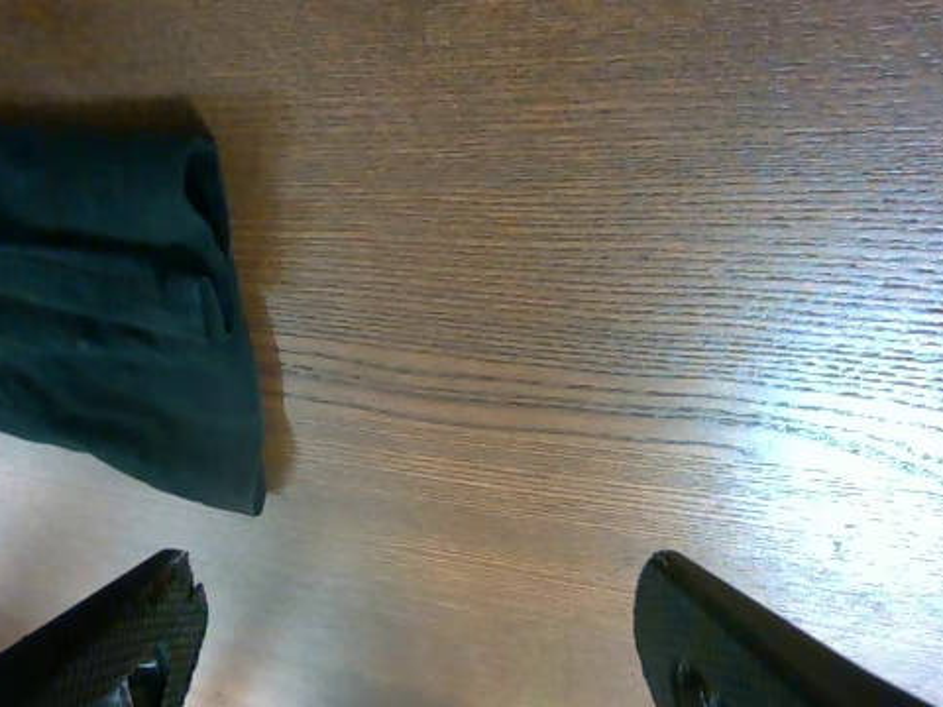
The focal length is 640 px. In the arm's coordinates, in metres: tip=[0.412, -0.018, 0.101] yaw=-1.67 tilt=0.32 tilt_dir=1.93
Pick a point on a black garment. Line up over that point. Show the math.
Black garment: at (18, 283)
Going straight down, the gripper lands at: (525, 277)
Error right in the image ≈ -0.172 m
Error up in the image ≈ -0.018 m
Image right, in the arm's axes = (cos(yaw), sin(yaw)) = (cos(-1.67), sin(-1.67)) = (-0.099, -0.995)
Image up, in the arm's axes = (-sin(yaw), cos(yaw)) = (0.995, -0.099)
Move = error right × image right + error up × image up = -0.172 × (-0.099, -0.995) + (-0.018) × (0.995, -0.099) = (-0.001, 0.173) m
Target = tip + move = (0.412, -0.018) + (-0.001, 0.173) = (0.411, 0.155) m
Distance to move = √((-0.001)² + 0.173²) = 0.173 m
Already lined up (within 0.02 m)? 0.173 ≥ 0.02, so no
